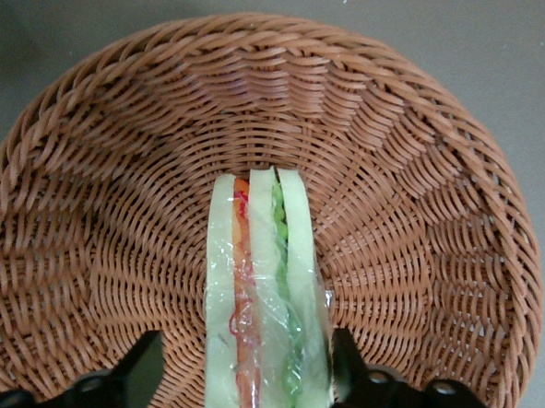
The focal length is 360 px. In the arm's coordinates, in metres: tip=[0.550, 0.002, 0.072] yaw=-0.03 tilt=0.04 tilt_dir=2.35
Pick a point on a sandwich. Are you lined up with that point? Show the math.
Sandwich: at (263, 304)
Going straight down, the gripper lands at: (271, 340)
Gap right in the picture ≈ -0.001 m
Gap up in the picture ≈ 0.023 m
Picture right, in the arm's axes = (cos(yaw), sin(yaw)) = (cos(-0.03), sin(-0.03)) = (1.000, -0.030)
Picture up, in the arm's axes = (-sin(yaw), cos(yaw)) = (0.030, 1.000)
Move = gap right * picture right + gap up * picture up = -0.001 * (1.000, -0.030) + 0.023 * (0.030, 1.000) = (0.000, 0.023) m
New position = tip + move = (0.550, 0.002) + (0.000, 0.023) = (0.550, 0.025) m
Distance to move = sqrt(0.000^2 + 0.023^2) = 0.023 m
Lined up (within 0.02 m)? 0.023 >= 0.02, so no
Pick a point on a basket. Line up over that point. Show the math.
Basket: at (415, 184)
Going straight down, the gripper lands at: (271, 340)
Gap right in the picture ≈ 0.077 m
Gap up in the picture ≈ 0.068 m
Picture right, in the arm's axes = (cos(yaw), sin(yaw)) = (cos(-0.03), sin(-0.03)) = (1.000, -0.030)
Picture up, in the arm's axes = (-sin(yaw), cos(yaw)) = (0.030, 1.000)
Move = gap right * picture right + gap up * picture up = 0.077 * (1.000, -0.030) + 0.068 * (0.030, 1.000) = (0.079, 0.066) m
New position = tip + move = (0.550, 0.002) + (0.079, 0.066) = (0.629, 0.068) m
Distance to move = sqrt(0.079^2 + 0.066^2) = 0.103 m
Already lined up (within 0.02 m)? 0.103 >= 0.02, so no
